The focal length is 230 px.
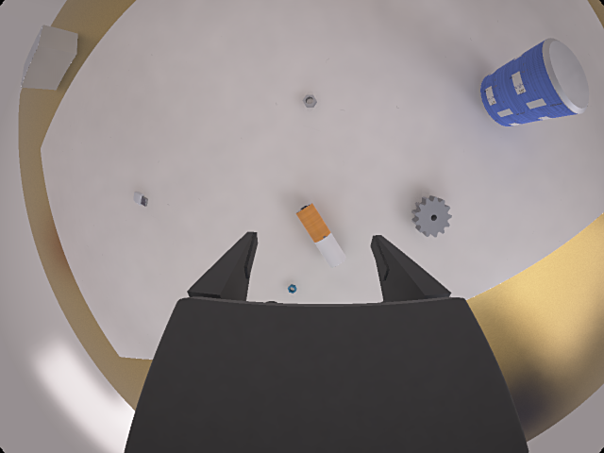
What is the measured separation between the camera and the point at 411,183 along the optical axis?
226 millimetres

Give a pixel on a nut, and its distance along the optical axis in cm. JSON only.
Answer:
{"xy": [293, 287], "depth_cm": 27.7}

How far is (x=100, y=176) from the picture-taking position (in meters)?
0.315

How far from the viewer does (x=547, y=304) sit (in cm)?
80.5

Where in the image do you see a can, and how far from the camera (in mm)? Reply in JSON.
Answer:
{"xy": [515, 96], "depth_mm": 123}

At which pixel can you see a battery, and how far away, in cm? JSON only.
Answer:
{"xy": [321, 235], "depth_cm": 23.8}

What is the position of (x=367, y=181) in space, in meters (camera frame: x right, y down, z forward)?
(0.069, -0.047, 0.235)

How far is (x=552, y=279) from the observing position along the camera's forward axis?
772mm

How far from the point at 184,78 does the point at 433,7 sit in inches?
13.32

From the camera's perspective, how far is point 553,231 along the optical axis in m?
0.190

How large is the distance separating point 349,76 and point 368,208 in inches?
5.72

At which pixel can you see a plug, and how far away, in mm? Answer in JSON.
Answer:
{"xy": [140, 198], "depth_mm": 293}

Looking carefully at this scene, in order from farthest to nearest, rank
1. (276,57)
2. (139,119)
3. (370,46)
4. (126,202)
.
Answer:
(126,202)
(139,119)
(276,57)
(370,46)

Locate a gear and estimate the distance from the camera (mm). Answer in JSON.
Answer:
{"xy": [426, 214], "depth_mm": 216}

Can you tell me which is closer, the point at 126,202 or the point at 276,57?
the point at 276,57

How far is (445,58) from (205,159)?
316 millimetres

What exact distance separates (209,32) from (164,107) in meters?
0.122

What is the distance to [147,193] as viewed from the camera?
0.297 meters

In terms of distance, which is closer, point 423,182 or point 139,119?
point 423,182

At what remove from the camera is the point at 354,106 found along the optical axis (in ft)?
0.715

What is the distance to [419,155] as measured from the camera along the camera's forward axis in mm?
217

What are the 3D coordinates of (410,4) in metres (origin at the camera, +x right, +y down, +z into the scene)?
(0.130, -0.268, 0.166)
